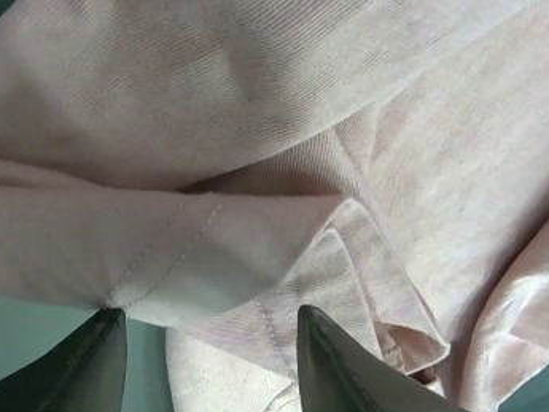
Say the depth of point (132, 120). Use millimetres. Somewhere near 125 mm.
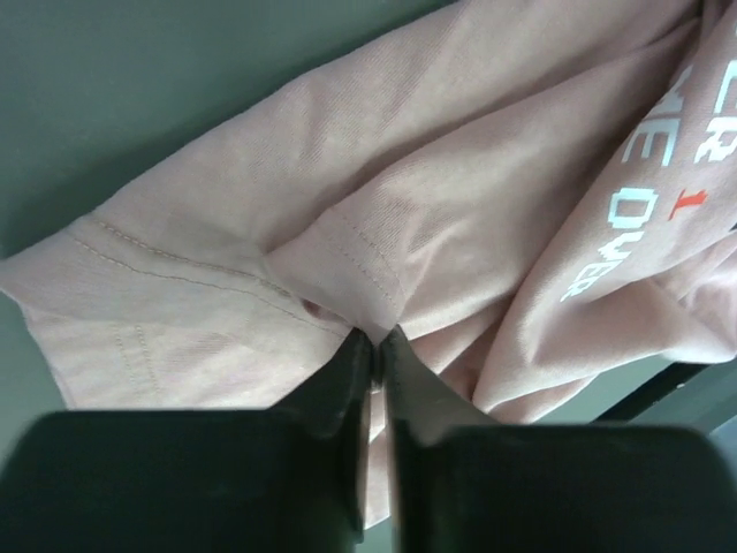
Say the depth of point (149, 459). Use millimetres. Somewhere near 32 mm.
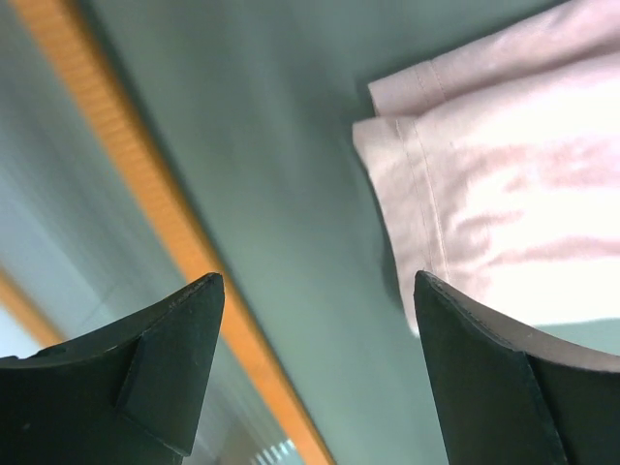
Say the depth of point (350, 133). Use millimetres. Somewhere near 175 mm.
